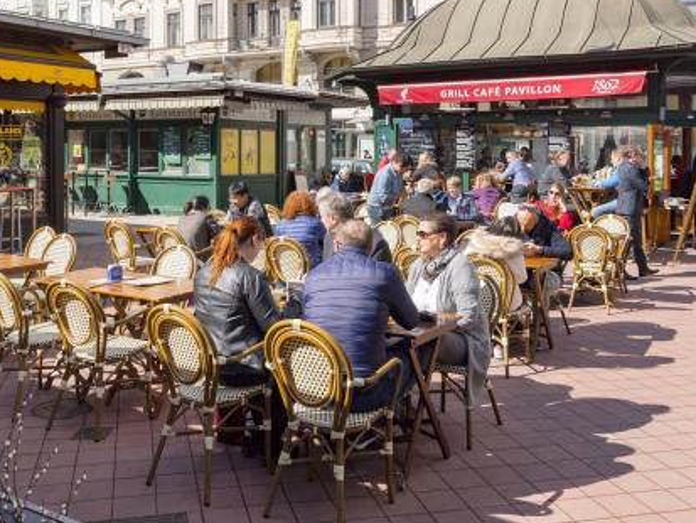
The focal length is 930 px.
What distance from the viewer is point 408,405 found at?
17.0 feet

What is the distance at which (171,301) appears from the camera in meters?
5.94

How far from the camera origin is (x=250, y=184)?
21.6 m

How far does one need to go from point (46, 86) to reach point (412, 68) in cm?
619

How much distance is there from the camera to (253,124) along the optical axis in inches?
850

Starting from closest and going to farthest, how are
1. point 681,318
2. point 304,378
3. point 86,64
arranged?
point 304,378 → point 681,318 → point 86,64

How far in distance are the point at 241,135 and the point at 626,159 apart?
11213 mm

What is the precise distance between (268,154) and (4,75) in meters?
10.7

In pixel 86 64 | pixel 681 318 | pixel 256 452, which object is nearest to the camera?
pixel 256 452

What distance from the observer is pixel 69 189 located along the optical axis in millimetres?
23530

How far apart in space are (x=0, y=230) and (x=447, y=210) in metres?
6.55

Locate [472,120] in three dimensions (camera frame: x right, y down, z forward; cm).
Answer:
(216, -245, 1642)

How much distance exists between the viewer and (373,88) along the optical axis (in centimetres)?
1736

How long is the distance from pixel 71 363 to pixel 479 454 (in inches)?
98.2

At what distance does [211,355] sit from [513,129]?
1270 centimetres

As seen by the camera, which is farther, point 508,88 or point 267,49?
point 267,49

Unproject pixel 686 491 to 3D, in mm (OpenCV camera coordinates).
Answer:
(1654, 1126, 4707)

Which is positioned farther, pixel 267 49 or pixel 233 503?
pixel 267 49

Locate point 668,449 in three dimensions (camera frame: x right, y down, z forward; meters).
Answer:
(1.79, 1.05, 5.38)

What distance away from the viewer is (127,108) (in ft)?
67.8

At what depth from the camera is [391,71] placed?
54.0 ft

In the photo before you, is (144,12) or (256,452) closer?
(256,452)

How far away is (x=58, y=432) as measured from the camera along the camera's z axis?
5.48m
